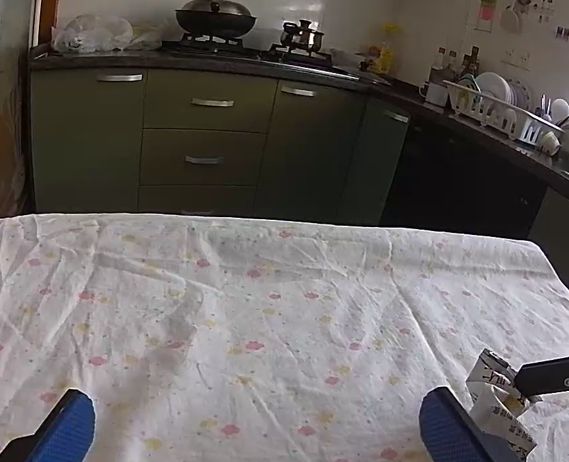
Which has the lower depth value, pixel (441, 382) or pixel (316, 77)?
pixel (441, 382)
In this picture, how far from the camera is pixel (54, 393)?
6.9 inches
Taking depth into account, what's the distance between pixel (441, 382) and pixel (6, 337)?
11.2 inches
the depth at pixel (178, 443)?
6.7 inches
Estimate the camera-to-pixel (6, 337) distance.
7.8 inches
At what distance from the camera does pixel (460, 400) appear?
9.2 inches
